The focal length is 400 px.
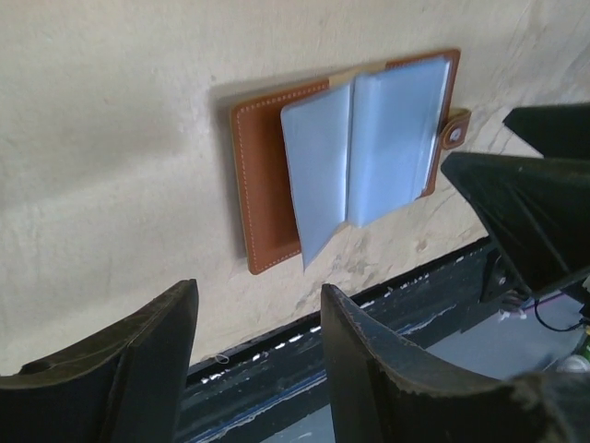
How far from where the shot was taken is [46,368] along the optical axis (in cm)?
6.7

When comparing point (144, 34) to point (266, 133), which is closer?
point (144, 34)

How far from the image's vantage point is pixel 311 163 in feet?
0.700

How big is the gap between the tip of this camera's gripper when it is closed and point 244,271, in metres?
0.105

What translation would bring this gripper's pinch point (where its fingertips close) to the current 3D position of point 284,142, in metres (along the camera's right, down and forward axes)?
(0.009, -0.065, 0.052)

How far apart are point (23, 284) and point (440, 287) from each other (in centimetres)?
34.2

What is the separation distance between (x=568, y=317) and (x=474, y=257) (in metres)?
0.375

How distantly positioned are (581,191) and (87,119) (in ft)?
0.676

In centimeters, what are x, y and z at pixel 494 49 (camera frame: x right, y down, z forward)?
(13.4, -11.6, 27.1)

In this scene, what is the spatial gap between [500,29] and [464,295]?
0.855ft

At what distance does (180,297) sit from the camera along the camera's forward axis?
4.65 inches

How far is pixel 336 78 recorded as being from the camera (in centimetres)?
21.6

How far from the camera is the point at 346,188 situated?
0.248 meters

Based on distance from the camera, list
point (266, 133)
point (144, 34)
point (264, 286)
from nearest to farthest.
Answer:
point (144, 34), point (266, 133), point (264, 286)

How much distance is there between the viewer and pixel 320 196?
0.754ft

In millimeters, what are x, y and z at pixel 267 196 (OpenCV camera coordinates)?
(-15, -14, 212)

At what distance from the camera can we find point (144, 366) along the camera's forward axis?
0.272ft

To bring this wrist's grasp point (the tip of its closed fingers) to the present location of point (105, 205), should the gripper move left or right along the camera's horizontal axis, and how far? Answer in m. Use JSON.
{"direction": "left", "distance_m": 0.076}

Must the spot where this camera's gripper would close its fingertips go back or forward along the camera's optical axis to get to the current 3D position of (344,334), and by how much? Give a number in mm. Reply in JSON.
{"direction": "back", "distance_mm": 53}

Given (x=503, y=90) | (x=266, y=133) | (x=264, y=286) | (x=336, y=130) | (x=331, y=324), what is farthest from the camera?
(x=503, y=90)

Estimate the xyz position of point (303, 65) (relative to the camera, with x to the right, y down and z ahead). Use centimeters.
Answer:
(0.4, -7.9, 20.2)

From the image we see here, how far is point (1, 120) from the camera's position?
146 millimetres

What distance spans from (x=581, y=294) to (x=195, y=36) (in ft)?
1.436

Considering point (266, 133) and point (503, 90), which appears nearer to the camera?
point (266, 133)

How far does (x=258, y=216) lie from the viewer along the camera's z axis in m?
0.215

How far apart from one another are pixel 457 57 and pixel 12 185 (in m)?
0.251
